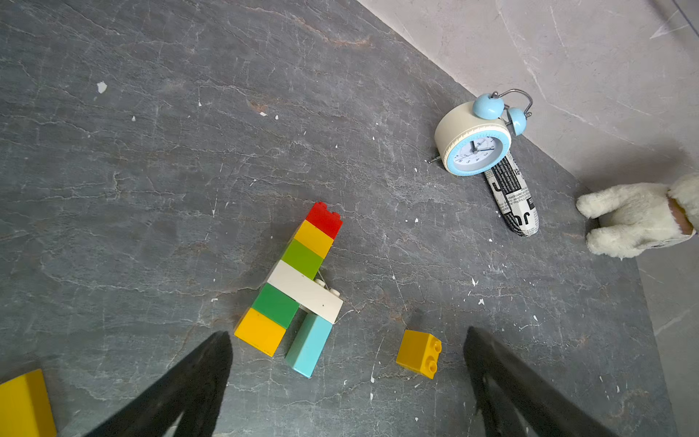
**Question:** Which is more near to the fingers, the loose yellow brick at 419,353 or the lego assembly? Tell me briefly.
**Answer:** It's the lego assembly that's closer.

**Question:** From the wrist camera view, is the light blue brick at 309,344 on the gripper's left side? Reply YES or NO.
**Answer:** YES

**Question:** Checking: how far is the light blue brick at 309,344 from my camera right now? No need to be exact. Tell me briefly.
**Answer:** Looks like 7 inches.

